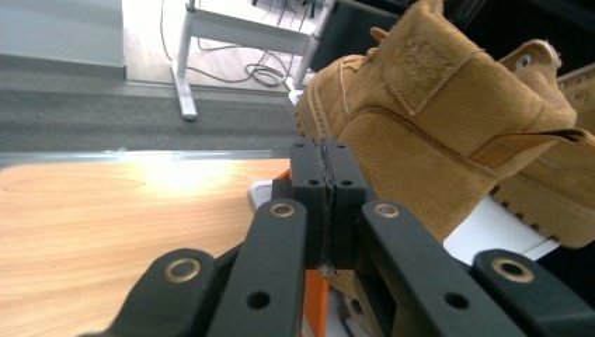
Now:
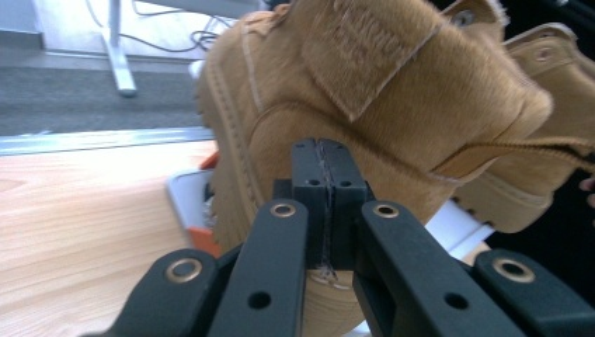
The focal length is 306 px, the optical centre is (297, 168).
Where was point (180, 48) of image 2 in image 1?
[235, 79]
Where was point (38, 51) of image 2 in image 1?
[121, 81]
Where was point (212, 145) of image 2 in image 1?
[283, 162]
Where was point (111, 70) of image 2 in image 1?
[177, 98]
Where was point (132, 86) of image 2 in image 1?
[194, 112]
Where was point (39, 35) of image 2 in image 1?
[124, 68]
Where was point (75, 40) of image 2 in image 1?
[149, 71]
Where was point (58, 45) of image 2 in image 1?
[136, 76]
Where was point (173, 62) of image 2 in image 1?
[228, 91]
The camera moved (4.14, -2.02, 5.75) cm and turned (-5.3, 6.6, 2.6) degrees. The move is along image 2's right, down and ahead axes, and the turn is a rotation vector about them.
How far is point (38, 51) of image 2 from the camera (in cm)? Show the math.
In image 1: (121, 81)
Lens distortion: small
Corrected for the turn = (121, 81) rotated by (5.3, -6.6, -2.6) degrees = (59, 51)
Disparity in x = 59 - 38 = 21 px
Pixels from centre = 59 - 297 = -238 px
Depth = (focal length * move right - pixels from centre * move ahead) / disparity = (306 * 4.14 - (-238) * 5.75) / 21 = (1266.84 - (-1368.5)) / 21 = 2635.34 / 21 = 125.5 cm
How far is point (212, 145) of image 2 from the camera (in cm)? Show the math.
In image 1: (283, 162)
Lens distortion: small
Corrected for the turn = (283, 162) rotated by (5.3, -6.6, -2.6) degrees = (246, 135)
Disparity in x = 246 - 212 = 34 px
Pixels from centre = 246 - 297 = -51 px
Depth = (focal length * move right - pixels from centre * move ahead) / disparity = (306 * 4.14 - (-51) * 5.75) / 34 = (1266.84 - (-293.25)) / 34 = 1560.09 / 34 = 45.9 cm
